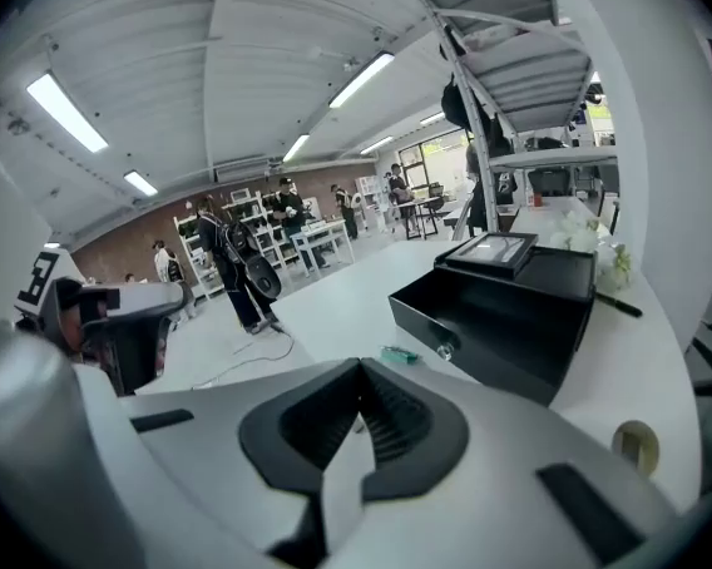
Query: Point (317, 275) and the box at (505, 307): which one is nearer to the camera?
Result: The closer one is the box at (505, 307).
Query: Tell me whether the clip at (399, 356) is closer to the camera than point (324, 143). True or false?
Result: True.
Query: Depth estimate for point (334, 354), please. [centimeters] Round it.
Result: 29 centimeters or so.
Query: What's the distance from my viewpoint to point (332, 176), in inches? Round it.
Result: It's 186 inches away.
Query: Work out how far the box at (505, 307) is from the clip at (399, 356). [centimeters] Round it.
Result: They're about 17 centimeters apart.
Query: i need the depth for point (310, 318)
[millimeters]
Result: Roughly 411 millimeters.
